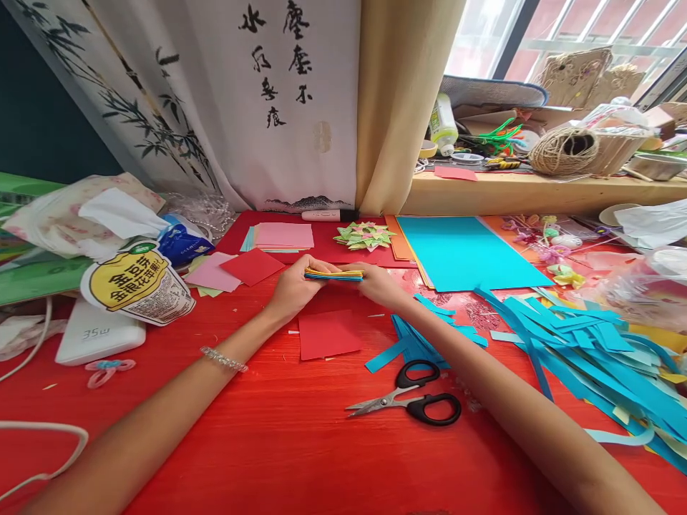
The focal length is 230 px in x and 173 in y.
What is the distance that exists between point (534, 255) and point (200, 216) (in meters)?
0.68

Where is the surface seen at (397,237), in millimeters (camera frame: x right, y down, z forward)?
(117, -57, 480)

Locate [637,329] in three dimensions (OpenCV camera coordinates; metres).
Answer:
(0.388, 0.125, 0.271)

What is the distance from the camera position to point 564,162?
442 millimetres

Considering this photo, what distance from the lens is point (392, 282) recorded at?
293 millimetres

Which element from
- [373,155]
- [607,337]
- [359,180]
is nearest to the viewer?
[607,337]

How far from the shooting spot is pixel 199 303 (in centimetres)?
34.8

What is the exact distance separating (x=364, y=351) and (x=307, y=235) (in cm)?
31.9

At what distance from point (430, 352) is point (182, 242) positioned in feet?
1.35

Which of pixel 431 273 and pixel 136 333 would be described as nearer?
pixel 136 333

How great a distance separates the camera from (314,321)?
30.8cm

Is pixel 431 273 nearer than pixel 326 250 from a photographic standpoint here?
Yes

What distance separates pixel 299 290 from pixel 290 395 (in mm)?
146

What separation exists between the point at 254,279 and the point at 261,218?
22.3 centimetres

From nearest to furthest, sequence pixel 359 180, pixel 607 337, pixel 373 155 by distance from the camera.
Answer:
pixel 607 337 < pixel 373 155 < pixel 359 180

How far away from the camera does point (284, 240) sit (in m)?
0.46

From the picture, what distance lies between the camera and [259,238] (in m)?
0.46

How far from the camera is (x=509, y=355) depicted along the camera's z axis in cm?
26.5

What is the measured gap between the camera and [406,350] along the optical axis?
270 mm

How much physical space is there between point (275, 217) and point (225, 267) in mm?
212

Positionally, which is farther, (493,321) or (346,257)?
(346,257)

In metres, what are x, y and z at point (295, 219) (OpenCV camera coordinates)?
(-0.111, -0.118, 0.542)

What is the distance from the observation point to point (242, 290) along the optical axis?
366 millimetres
